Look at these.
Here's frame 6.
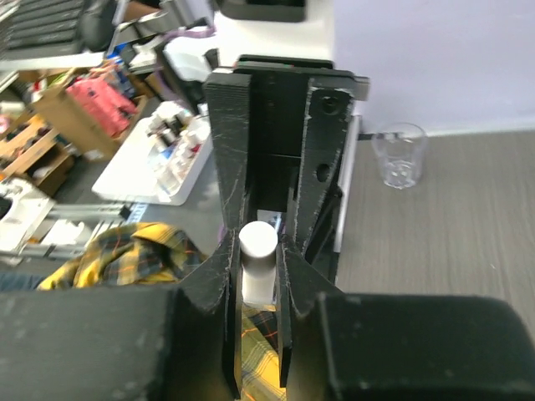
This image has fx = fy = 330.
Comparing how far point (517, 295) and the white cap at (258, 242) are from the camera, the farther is point (517, 295).
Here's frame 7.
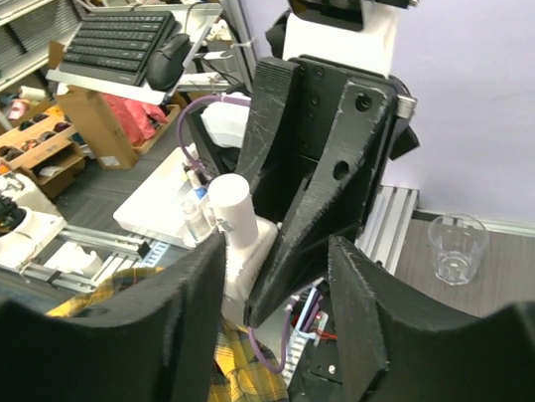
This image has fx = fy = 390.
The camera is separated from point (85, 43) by 788 mm.
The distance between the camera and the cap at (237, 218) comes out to 152 mm.
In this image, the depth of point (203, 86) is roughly 1322 mm.
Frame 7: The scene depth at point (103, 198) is 2497 mm.
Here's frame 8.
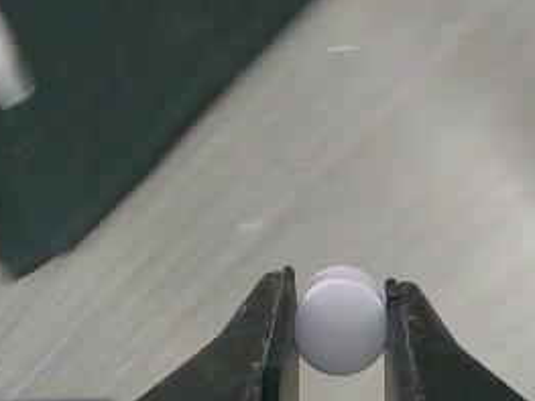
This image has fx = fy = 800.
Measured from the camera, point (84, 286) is 436 mm away.
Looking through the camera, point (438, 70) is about 336 mm away.
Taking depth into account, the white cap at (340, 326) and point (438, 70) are 231 mm apart.
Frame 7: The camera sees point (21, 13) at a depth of 3219 mm.
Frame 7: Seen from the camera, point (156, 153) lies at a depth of 2740 mm.
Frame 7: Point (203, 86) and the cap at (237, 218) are 1251 mm apart.
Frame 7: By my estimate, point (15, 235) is 871 mm from the camera.
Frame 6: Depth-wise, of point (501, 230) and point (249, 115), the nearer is point (249, 115).
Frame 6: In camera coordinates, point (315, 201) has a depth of 161 mm.
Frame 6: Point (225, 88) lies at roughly 150 mm from the camera.
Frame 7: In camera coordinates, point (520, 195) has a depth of 665 mm.
